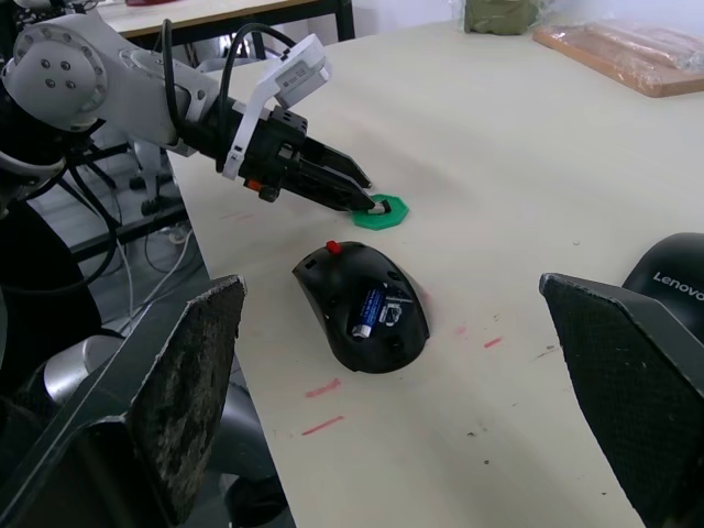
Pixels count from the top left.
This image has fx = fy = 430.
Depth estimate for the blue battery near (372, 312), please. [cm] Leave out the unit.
24.5

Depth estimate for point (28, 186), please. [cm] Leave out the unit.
30.9

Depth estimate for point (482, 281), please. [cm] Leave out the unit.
28.2

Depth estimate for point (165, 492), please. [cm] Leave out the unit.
6.3

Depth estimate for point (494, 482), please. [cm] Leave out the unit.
18.3

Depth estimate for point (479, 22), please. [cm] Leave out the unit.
74.2

